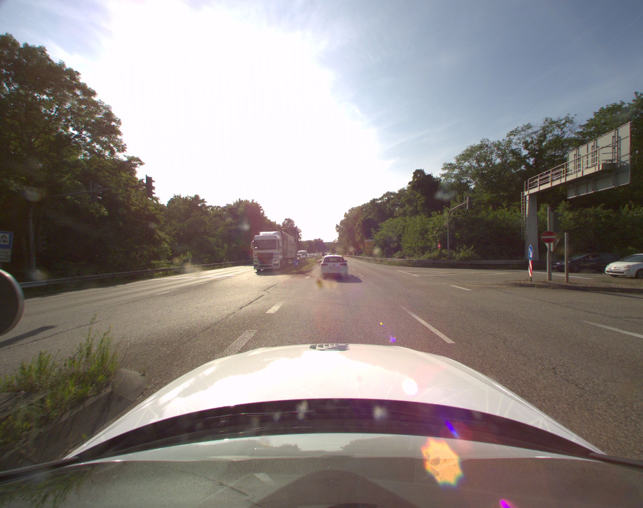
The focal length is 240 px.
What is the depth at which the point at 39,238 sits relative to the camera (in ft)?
48.7

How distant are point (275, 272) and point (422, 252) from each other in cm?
2023

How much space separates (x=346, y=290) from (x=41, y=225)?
2252cm

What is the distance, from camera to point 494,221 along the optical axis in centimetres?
2574

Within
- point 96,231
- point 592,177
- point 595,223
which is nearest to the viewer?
point 592,177

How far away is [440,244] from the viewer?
25517 mm

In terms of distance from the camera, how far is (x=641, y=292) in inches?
373

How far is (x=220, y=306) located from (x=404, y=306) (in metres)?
5.34

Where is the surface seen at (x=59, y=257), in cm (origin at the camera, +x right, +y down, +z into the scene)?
(-2511, 49, 2269)

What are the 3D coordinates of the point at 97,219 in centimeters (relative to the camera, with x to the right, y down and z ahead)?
(-1993, -280, 2096)

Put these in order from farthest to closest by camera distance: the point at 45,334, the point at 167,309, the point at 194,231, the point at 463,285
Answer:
1. the point at 194,231
2. the point at 463,285
3. the point at 167,309
4. the point at 45,334

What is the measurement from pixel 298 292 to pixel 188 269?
23276mm

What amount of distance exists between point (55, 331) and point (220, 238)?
49.9 meters

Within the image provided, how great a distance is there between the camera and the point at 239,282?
45.5 feet

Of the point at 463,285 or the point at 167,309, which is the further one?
the point at 463,285

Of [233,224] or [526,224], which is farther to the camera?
[233,224]

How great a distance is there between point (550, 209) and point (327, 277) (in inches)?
1376

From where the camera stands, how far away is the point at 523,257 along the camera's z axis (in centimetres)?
2264

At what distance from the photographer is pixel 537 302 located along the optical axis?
24.2 feet

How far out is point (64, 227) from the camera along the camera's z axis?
1929 centimetres

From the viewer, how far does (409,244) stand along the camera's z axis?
34.4m

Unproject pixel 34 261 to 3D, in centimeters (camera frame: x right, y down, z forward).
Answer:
(-2083, 60, 1719)

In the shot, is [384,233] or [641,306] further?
[384,233]
